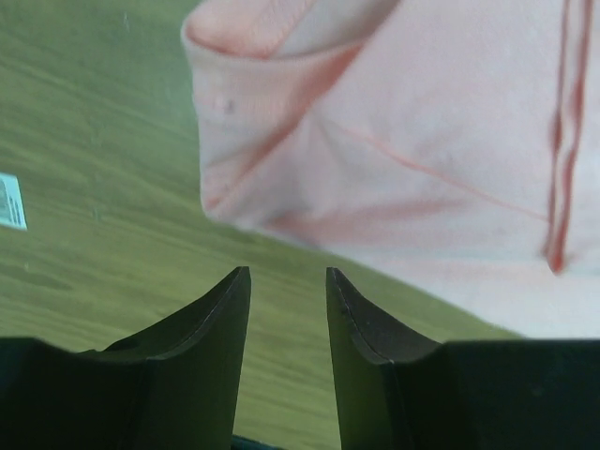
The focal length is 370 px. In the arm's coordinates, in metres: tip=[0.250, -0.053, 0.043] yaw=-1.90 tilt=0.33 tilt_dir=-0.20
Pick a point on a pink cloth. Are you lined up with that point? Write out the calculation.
Pink cloth: pixel (409, 138)
Spot straight below the gripper: (292, 232)
Error right in the picture: about 0.049 m
Error up in the picture: about 0.047 m
Picture right, in the arm's axes = (cos(yaw), sin(yaw)) = (cos(-1.90), sin(-1.90)) = (-0.323, -0.946)
Picture up, in the arm's axes = (-sin(yaw), cos(yaw)) = (0.946, -0.323)
Move = error right * picture right + error up * picture up = 0.049 * (-0.323, -0.946) + 0.047 * (0.946, -0.323) = (0.029, -0.062) m
Goal = tip + move = (0.250, -0.053) + (0.029, -0.062) = (0.279, -0.115) m
Length of the move = sqrt(0.029^2 + (-0.062)^2) = 0.068 m
Lined up (within 0.02 m)? 0.068 >= 0.02, so no
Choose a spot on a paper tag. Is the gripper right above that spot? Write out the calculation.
Paper tag: pixel (11, 203)
Spot straight below the gripper: (292, 232)
Error right in the picture: about -0.139 m
Error up in the picture: about 0.012 m
Picture right, in the arm's axes = (cos(yaw), sin(yaw)) = (cos(-1.90), sin(-1.90)) = (-0.323, -0.946)
Picture up, in the arm's axes = (-sin(yaw), cos(yaw)) = (0.946, -0.323)
Move = error right * picture right + error up * picture up = -0.139 * (-0.323, -0.946) + 0.012 * (0.946, -0.323) = (0.056, 0.128) m
Goal = tip + move = (0.250, -0.053) + (0.056, 0.128) = (0.306, 0.075) m
Length of the move = sqrt(0.056^2 + 0.128^2) = 0.140 m
Lined up (within 0.02 m)? 0.140 >= 0.02, so no
